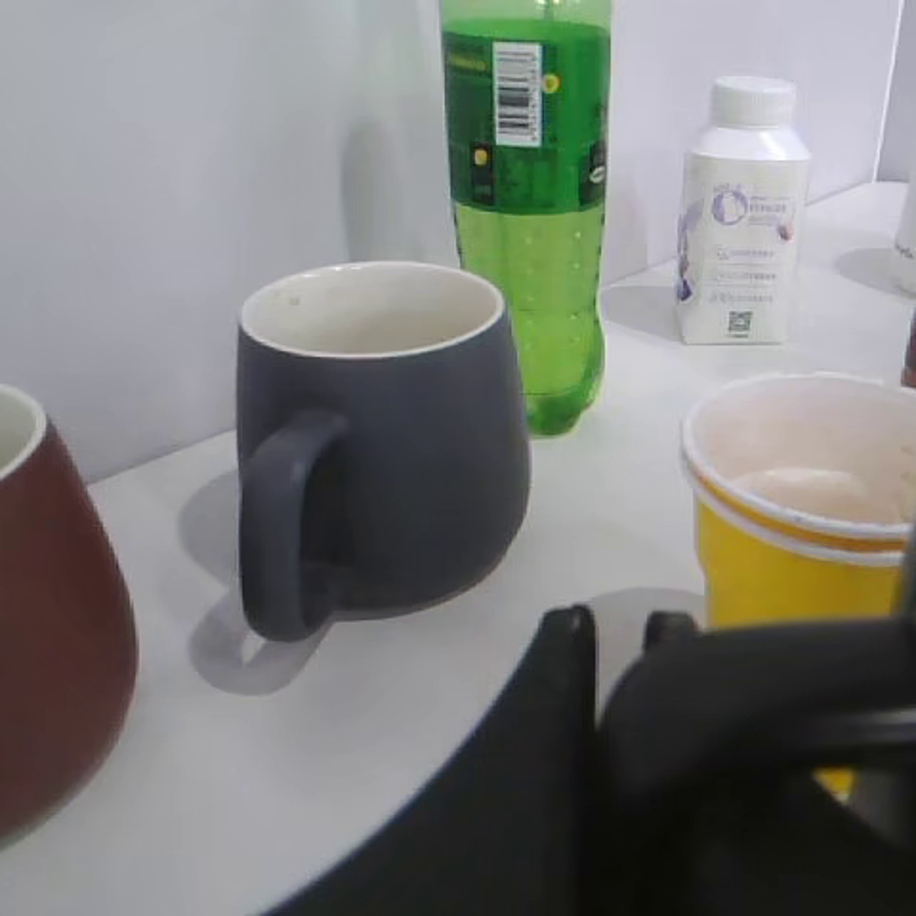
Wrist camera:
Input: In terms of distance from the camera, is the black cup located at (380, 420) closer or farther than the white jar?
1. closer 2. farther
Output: 1
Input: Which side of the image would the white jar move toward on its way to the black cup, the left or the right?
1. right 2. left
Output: 2
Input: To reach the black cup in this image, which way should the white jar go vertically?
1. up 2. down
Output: 2
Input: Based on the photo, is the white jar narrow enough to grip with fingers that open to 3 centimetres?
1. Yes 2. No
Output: 2
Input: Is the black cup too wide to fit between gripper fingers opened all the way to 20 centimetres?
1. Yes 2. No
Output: 2
